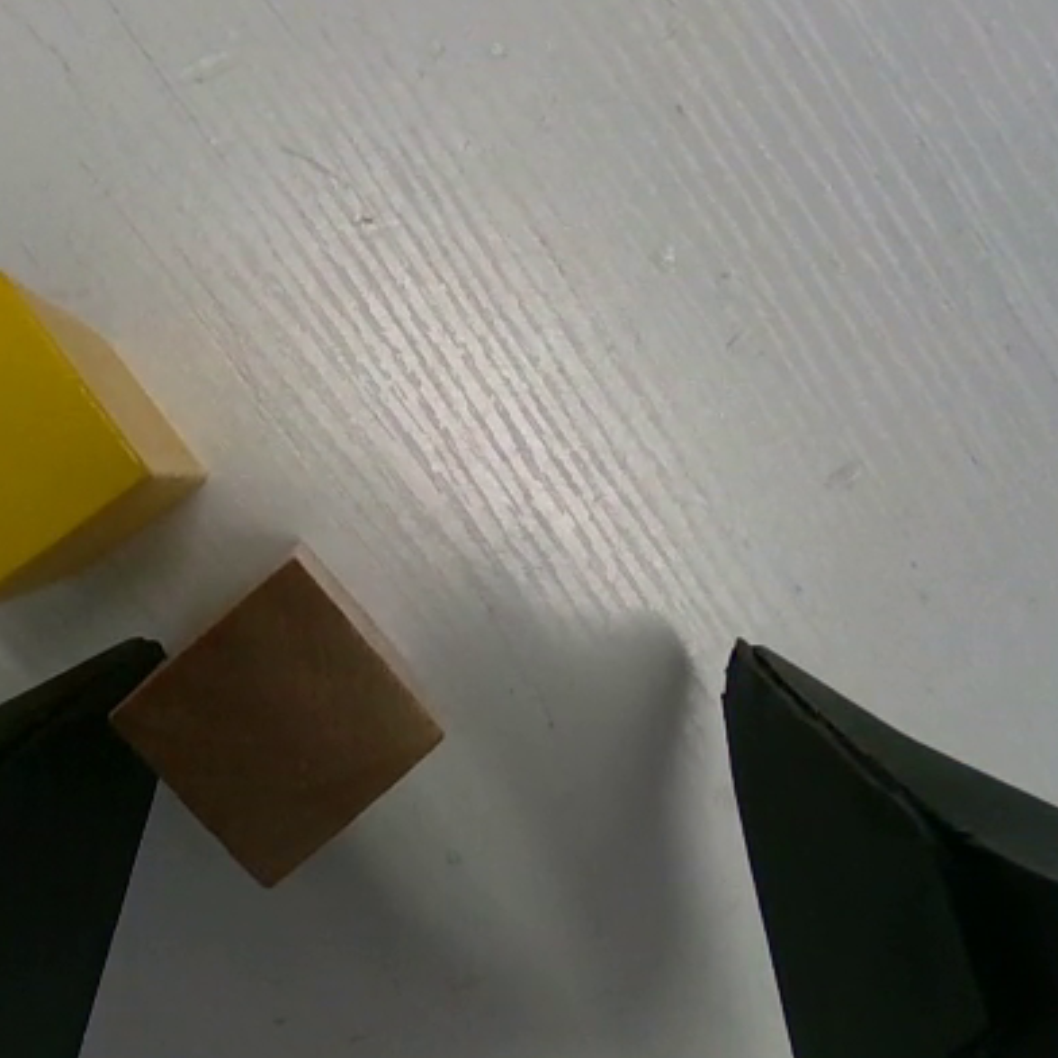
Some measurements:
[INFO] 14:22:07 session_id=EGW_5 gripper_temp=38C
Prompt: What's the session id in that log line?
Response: The session id is EGW_5.

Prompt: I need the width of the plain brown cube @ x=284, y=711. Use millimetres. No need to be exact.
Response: 25 mm

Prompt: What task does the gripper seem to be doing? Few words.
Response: Picking up a wooden block

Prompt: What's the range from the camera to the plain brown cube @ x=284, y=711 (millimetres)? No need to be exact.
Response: 104 mm

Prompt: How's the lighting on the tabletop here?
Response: It's fairly dim, with a soft bright reflection near the middle of the surface.

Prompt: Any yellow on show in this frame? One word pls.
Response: Yes

